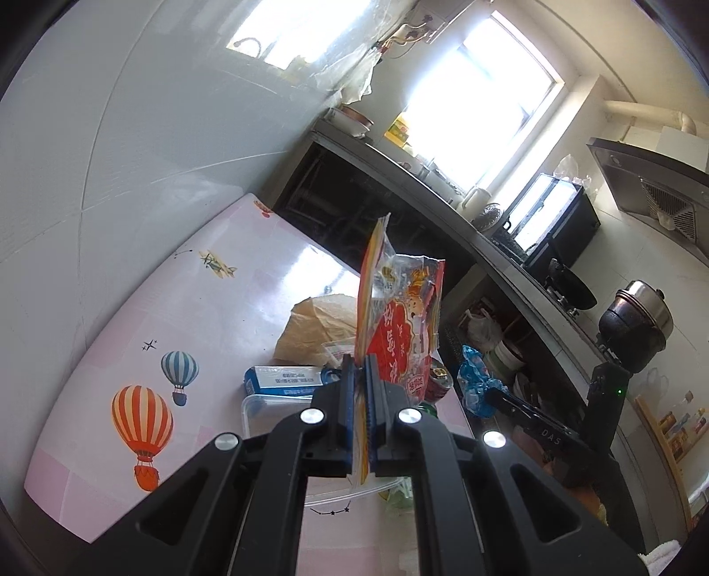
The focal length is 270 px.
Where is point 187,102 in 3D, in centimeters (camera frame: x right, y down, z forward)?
(-17.2, -20.2, 18.3)

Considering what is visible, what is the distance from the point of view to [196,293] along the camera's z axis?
0.319m

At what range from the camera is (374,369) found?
0.110m

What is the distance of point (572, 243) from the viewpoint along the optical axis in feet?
3.709

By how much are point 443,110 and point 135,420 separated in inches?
80.07

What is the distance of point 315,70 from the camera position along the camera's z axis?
0.482 m

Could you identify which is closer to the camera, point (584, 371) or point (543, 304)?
point (584, 371)

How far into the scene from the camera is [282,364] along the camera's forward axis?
327 mm

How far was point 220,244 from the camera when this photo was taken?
0.428 m

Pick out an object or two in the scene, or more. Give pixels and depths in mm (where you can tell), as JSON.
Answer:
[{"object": "tan paper bag", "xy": [319, 328], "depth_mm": 335}, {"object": "clear red-and-yellow snack wrapper", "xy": [401, 332]}, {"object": "table", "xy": [222, 319], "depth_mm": 319}]

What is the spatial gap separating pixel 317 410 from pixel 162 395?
21.1 centimetres

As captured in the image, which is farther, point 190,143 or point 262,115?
point 262,115

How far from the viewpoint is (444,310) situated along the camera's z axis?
4.293 feet

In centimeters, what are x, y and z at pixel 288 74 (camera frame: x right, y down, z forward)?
(-12.5, -42.1, 36.7)

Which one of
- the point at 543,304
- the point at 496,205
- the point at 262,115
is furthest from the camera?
the point at 496,205

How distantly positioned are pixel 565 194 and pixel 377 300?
1623mm

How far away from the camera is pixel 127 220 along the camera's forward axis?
204 millimetres

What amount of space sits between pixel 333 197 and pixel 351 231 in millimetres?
241
